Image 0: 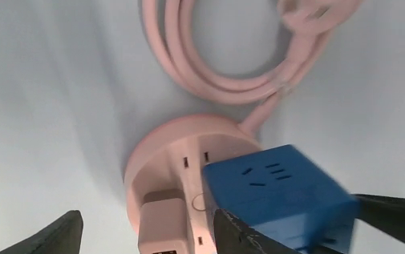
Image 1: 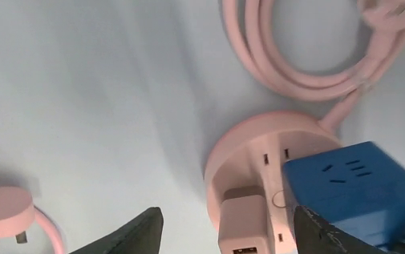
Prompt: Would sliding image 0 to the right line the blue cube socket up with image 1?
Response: yes

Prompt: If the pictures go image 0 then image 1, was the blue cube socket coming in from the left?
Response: yes

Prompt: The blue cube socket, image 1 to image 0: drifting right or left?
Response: left

